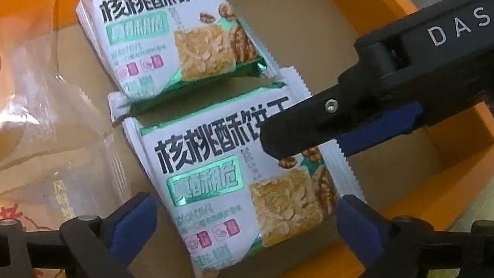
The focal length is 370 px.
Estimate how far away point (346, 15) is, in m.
0.297
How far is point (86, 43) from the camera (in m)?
0.224
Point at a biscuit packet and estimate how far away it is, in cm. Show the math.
Position in the image: (170, 35)
Opposite edges: (99, 59), (241, 19)
Apparent size = √((241 − 99)² + (59 − 19)²) = 148 px
Actual size ≈ 8.7 cm
Distance from the camera = focal length × actual size ÷ apparent size = 370 × 8.7 ÷ 148 = 21.7 cm
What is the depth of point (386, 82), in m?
0.106
